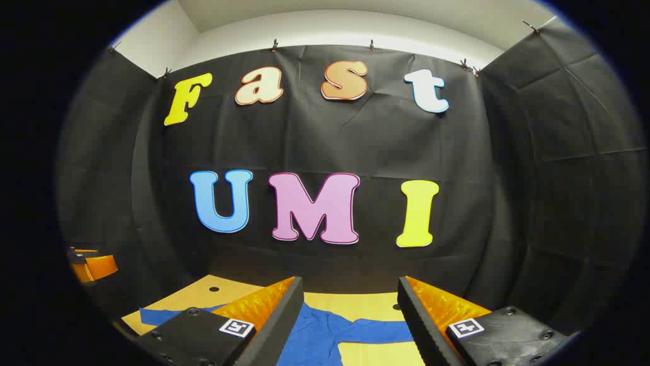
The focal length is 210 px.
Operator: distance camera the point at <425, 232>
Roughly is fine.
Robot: 0.73 m
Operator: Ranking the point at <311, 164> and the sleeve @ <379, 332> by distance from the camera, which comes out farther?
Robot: the point at <311, 164>
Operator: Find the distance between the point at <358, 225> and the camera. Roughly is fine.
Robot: 0.76 m
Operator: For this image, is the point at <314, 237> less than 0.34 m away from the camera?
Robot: nope
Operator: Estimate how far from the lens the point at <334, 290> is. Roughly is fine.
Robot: 0.80 m
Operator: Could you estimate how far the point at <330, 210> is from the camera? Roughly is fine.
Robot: 0.77 m
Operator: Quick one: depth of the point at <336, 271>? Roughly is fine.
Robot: 0.79 m
